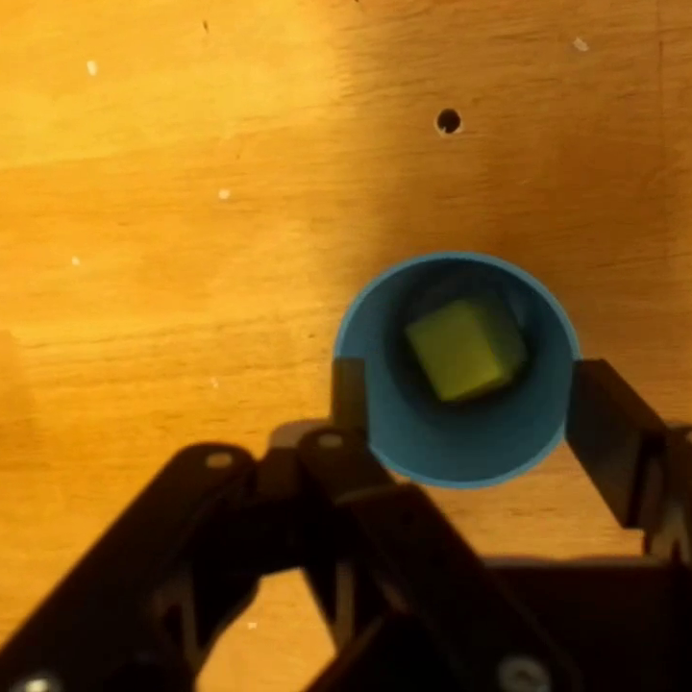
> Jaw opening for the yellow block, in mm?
41 mm.
